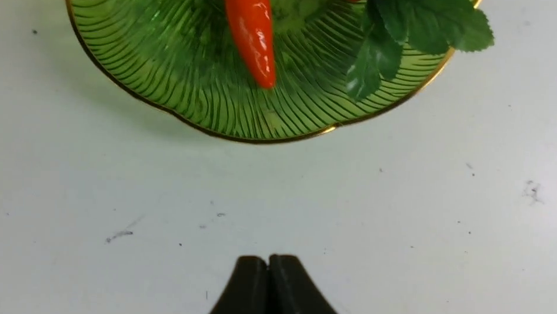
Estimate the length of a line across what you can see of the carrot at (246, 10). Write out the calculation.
Real size ≈ 2.6 cm
Edges: (226, 13), (270, 8)
Apparent size = √((270 - 226)² + (13 - 8)²) = 44 px
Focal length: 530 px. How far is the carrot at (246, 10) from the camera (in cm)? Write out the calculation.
Depth = focal length · real size / apparent size = 530 · 2.6 / 44 = 31.3 cm
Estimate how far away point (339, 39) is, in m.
0.33
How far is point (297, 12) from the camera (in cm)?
33.5
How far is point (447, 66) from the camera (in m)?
0.33
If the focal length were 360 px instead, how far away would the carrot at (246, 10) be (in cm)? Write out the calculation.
Depth = focal length · real size / apparent size = 360 · 2.6 / 44 = 21.3 cm
